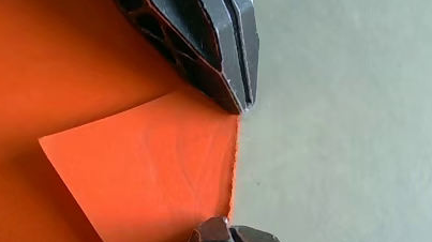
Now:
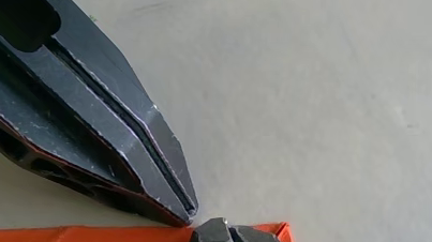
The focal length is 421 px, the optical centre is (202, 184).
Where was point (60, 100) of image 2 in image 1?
moved
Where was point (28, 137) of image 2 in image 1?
moved
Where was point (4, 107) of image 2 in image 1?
moved
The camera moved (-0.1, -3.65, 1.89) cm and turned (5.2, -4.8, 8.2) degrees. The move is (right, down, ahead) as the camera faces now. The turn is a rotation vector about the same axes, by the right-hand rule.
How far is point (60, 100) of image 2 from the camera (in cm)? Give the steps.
In image 1: it moved, so can't triangulate
Estimated depth ≈ 8.6 cm
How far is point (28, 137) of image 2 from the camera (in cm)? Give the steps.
In image 1: it moved, so can't triangulate
Estimated depth ≈ 8.5 cm
